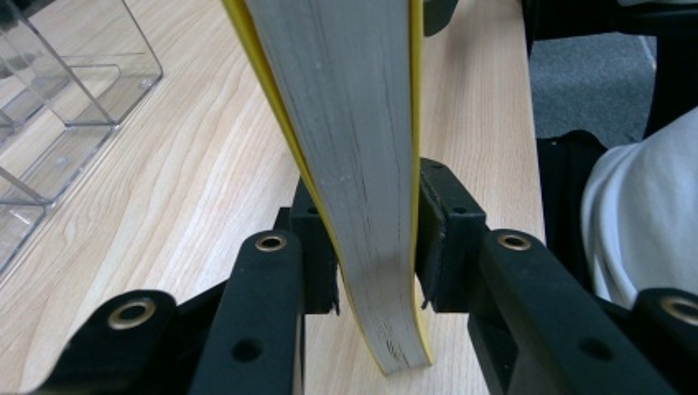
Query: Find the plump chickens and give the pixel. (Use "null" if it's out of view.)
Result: null
Query: So how far away from us is the point at (x=119, y=30) in this picture? Give it in cm.
Result: 28.4 cm
Query: At which pixel can you see the book, and how far away, in cm? (Use "null" if it's out of view.)
Result: (x=354, y=124), 6.0 cm
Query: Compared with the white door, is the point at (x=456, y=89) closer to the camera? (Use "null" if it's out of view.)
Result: null
